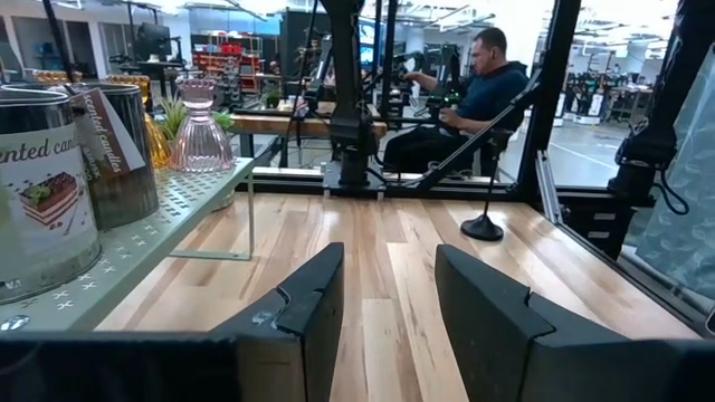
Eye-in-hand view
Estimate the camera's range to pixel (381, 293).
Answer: 42.7 cm
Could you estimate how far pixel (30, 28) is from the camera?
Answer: 283.3 cm
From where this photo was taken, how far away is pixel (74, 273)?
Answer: 18.8 cm
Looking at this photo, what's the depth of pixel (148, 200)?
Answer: 26.7 cm
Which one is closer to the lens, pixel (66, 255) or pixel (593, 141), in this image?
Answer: Pixel (66, 255)
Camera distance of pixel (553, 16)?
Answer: 61.3 cm
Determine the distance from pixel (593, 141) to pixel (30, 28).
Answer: 520.4 cm
